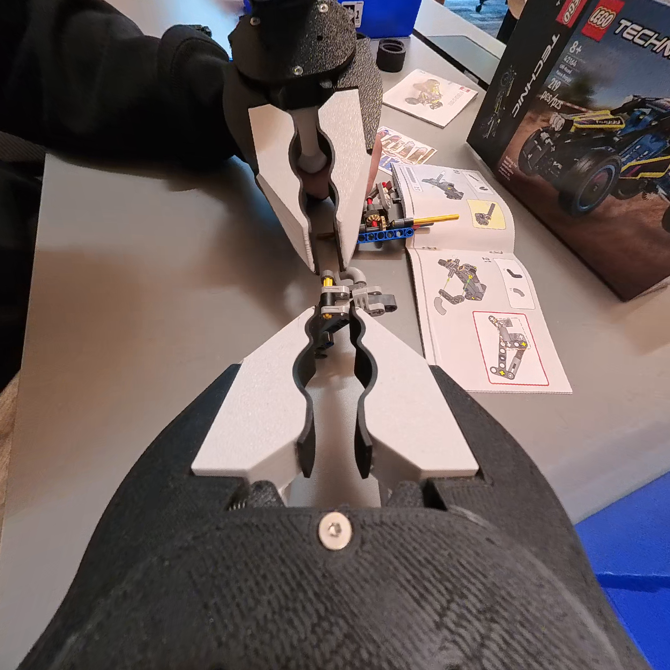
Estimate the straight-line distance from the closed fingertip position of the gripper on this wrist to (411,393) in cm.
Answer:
7.9

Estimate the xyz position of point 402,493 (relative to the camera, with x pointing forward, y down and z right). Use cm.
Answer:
(5.8, 3.3, 1.4)

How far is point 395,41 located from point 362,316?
593 mm

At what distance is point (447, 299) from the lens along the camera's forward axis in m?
0.225

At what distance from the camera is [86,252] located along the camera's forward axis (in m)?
0.220

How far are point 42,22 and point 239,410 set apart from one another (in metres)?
0.358

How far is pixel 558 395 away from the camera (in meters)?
0.197

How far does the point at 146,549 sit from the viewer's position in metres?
0.051

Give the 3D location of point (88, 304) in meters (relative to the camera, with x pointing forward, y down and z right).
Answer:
(0.199, -0.022, -0.174)

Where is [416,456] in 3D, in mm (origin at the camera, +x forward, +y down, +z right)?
(66, 29, 19)

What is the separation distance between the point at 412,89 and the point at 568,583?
54.8 cm

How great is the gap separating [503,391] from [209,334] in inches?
8.20

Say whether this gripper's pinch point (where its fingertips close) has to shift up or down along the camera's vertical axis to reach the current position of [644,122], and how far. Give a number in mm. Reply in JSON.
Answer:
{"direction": "up", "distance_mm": 138}

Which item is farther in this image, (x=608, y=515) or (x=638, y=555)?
(x=608, y=515)

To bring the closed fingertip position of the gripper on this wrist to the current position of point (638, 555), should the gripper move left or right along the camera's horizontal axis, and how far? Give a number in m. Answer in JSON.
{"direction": "right", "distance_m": 0.105}

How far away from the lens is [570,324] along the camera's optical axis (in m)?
0.228

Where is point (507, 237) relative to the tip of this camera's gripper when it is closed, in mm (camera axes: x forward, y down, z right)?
(108, -76, 160)

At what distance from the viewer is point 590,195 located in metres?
0.243

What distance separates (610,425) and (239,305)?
0.271 meters

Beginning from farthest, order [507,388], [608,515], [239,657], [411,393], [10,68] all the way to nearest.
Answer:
[10,68] → [507,388] → [608,515] → [411,393] → [239,657]

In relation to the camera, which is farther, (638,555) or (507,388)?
(507,388)

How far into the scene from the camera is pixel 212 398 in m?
0.081

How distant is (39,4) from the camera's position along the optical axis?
216 mm

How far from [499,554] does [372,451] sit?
30 mm

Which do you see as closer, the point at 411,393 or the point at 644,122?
the point at 411,393

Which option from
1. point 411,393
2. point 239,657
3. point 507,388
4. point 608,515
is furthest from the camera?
point 507,388

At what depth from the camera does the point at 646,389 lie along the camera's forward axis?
205mm
